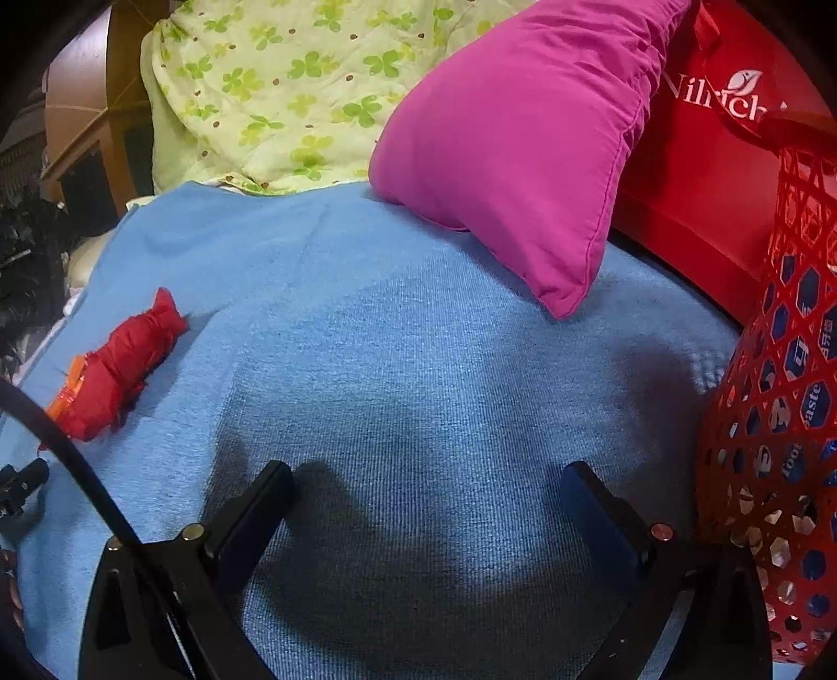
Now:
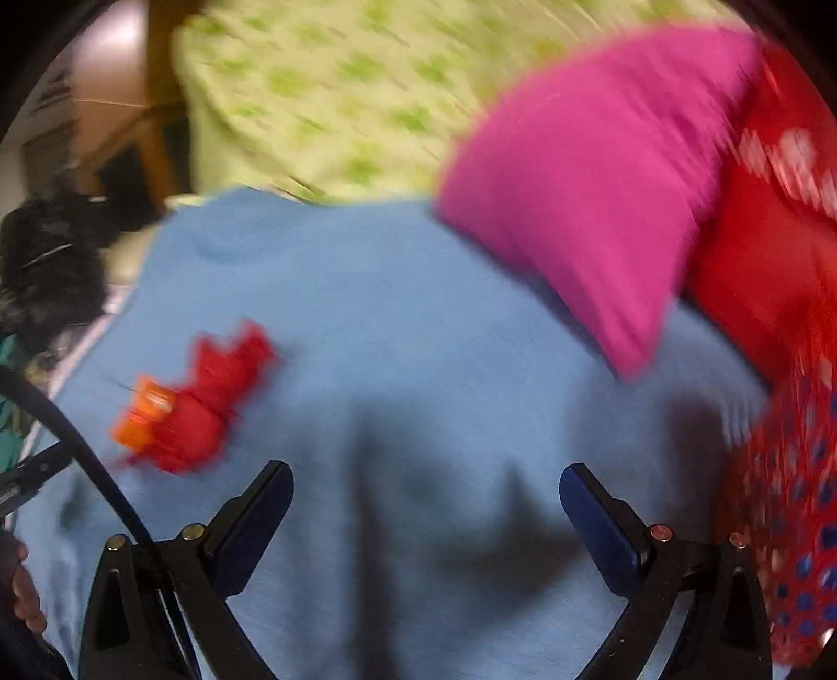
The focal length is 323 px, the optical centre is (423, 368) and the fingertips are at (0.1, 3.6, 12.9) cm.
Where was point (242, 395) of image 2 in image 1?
[143, 359]
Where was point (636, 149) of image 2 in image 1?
[554, 80]
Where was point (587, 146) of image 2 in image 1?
[501, 85]
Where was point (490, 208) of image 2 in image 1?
[412, 168]
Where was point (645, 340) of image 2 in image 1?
[580, 274]
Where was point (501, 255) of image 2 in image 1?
[428, 217]
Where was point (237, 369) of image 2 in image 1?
[145, 336]
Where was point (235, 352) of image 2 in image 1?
[146, 319]
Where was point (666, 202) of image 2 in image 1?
[589, 123]
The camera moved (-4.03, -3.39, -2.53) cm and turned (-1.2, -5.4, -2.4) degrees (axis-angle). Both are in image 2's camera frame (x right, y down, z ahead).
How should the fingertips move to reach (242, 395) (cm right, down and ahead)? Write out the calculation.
Match in image 1: (143, 359)
Lens distortion: too large to triangulate
Estimated depth ≈ 18.0 cm
Right of the camera ≈ -11.4 cm
Down from the camera ≈ 1.7 cm
Offset = (right, down, depth) - fingertips = (-11.4, 1.7, 18.0) - (0.1, 3.6, 12.9) = (-11.5, -1.9, 5.1) cm
Between the fingers? no
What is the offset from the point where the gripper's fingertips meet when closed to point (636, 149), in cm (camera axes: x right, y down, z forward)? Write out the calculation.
Match in image 1: (554, 80)
Lens distortion: too large to triangulate
Estimated depth ≈ 14.2 cm
Right of the camera ≈ 14.3 cm
Down from the camera ≈ -14.6 cm
Offset = (right, down, depth) - fingertips = (14.3, -14.6, 14.2) - (0.1, 3.6, 12.9) = (14.2, -18.2, 1.3) cm
Between the fingers? no
